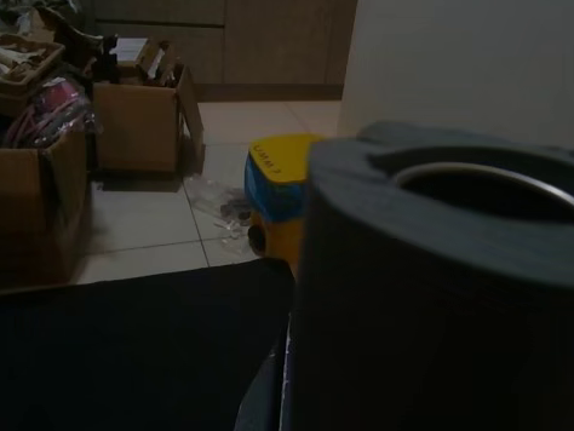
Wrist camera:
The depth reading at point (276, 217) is 115.0 centimetres.
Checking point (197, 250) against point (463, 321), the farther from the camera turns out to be point (197, 250).
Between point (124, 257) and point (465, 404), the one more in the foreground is point (465, 404).
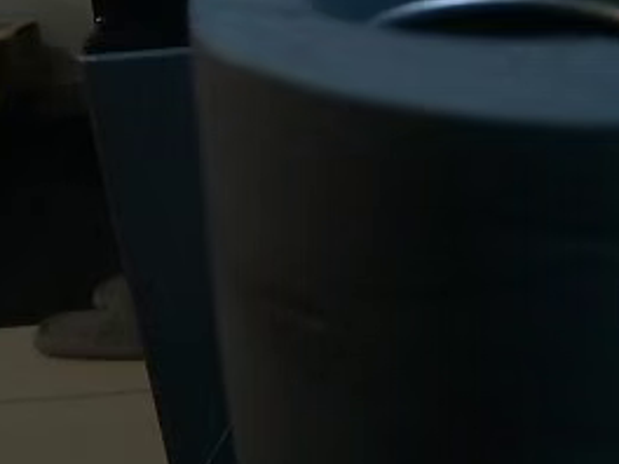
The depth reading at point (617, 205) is 8.0 centimetres.
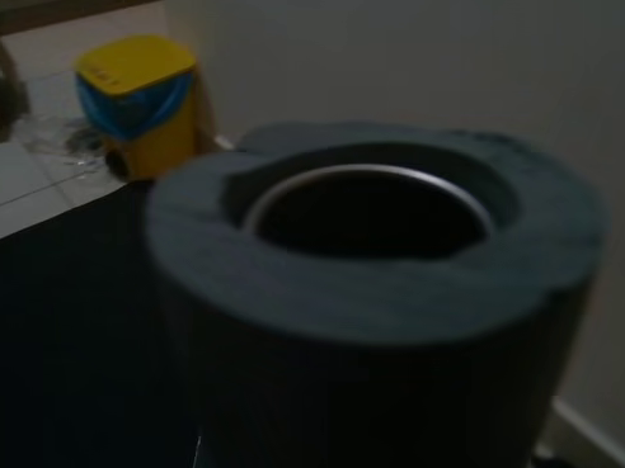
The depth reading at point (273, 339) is 7.3 centimetres.
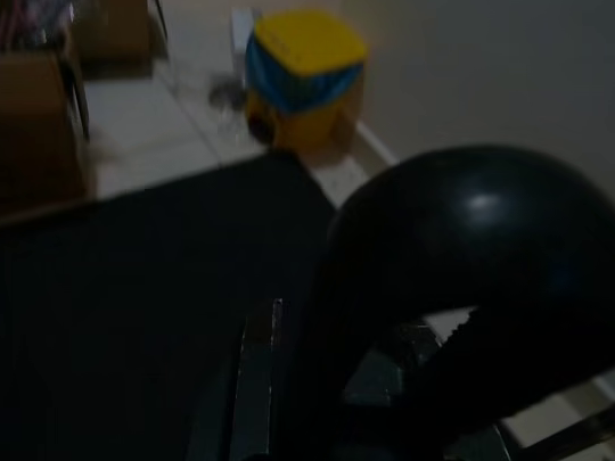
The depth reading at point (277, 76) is 102.3 centimetres.
